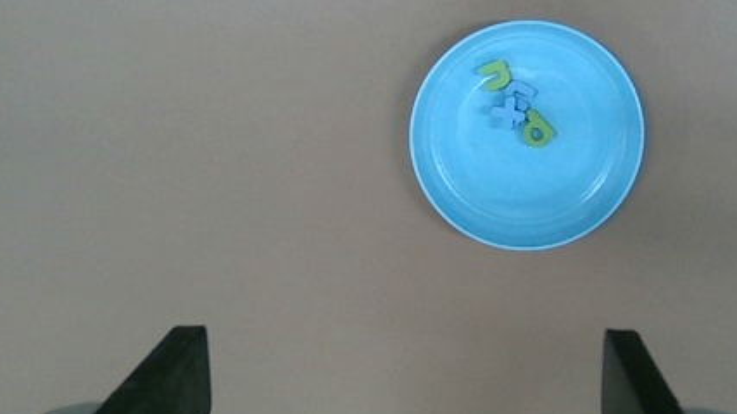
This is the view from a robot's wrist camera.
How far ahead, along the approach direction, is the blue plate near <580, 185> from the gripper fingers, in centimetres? 42.7
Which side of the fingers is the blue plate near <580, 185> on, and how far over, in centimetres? right 12.8
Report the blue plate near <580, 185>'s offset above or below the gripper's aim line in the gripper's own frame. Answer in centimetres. down 3.8
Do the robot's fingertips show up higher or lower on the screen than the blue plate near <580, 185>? lower
